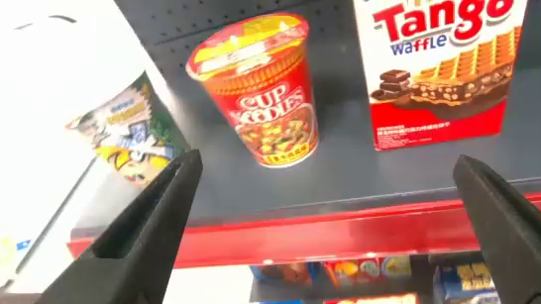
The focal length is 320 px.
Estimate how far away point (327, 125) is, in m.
0.32
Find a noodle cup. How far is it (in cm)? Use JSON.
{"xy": [268, 89], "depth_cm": 23.0}
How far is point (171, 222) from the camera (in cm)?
10.0
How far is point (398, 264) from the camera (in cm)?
61.9
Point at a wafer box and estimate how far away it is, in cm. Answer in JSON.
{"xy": [441, 68], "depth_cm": 21.5}
